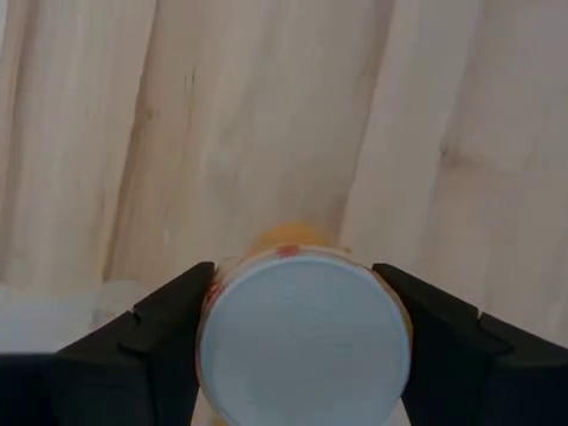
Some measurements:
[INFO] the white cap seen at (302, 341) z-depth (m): 0.081
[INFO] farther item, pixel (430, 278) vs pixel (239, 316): pixel (430, 278)
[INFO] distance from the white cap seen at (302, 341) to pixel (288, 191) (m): 0.157
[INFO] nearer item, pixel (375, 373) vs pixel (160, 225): pixel (375, 373)
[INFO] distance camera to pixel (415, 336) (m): 0.083
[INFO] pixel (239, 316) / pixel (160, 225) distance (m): 0.169
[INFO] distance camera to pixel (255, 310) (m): 0.080
